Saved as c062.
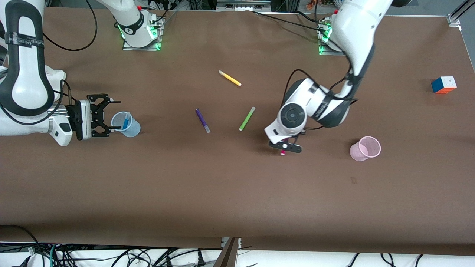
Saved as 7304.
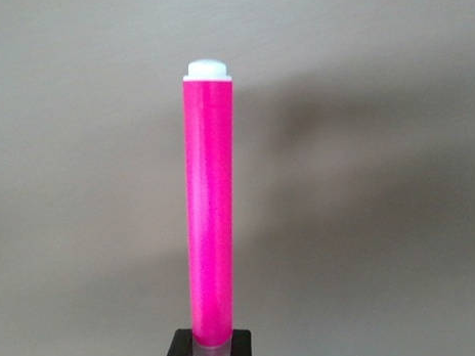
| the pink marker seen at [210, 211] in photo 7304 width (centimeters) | 1.5 |
